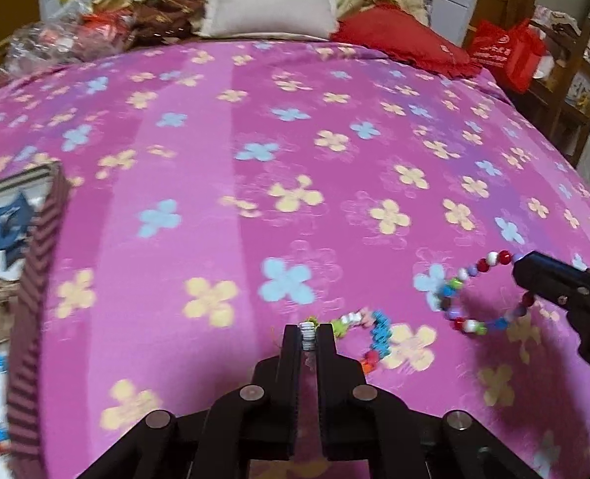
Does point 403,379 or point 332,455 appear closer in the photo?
point 332,455

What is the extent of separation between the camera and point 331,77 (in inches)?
18.31

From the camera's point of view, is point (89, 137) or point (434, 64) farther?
point (434, 64)

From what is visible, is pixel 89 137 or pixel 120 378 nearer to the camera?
pixel 120 378

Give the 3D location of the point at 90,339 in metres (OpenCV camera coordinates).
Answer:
(-0.138, 0.064, 0.161)

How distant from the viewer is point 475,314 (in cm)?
20.4

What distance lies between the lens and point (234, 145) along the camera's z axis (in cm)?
30.2

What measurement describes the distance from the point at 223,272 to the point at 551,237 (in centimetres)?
38.0

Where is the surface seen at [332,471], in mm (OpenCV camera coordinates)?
(19, 128, 131)

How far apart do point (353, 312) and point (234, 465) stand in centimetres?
15.4

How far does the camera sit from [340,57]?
0.523 metres

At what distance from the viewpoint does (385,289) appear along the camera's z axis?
0.693 ft

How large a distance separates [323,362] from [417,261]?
6.49 inches

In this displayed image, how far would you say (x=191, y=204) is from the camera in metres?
0.243

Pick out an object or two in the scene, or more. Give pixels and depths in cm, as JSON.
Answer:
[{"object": "pink flowered bedspread", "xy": [260, 121], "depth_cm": 33.7}, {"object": "red cushion", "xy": [403, 38], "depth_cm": 62.8}]

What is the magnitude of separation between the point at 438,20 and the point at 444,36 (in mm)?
90

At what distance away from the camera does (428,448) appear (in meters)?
0.058

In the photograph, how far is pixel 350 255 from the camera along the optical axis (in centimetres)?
22.8
